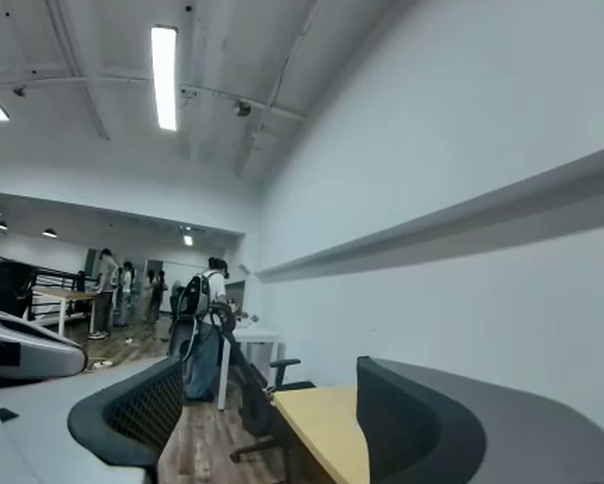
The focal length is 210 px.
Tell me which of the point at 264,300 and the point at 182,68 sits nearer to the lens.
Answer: The point at 182,68.
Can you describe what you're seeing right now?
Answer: I see an indoor room with desks, an office chair and a long ceiling light, with a person wearing a backpack near a table and a few other people further back.
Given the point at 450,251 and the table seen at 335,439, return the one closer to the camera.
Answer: The table seen at 335,439.
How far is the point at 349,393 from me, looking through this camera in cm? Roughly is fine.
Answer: 79cm.
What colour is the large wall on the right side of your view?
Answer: The wall on the right is white.
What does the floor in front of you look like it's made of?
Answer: Wood or wood-look planks.
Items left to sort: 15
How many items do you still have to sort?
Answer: 15 items.
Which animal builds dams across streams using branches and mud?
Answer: Beavers build dams across streams with branches and mud.
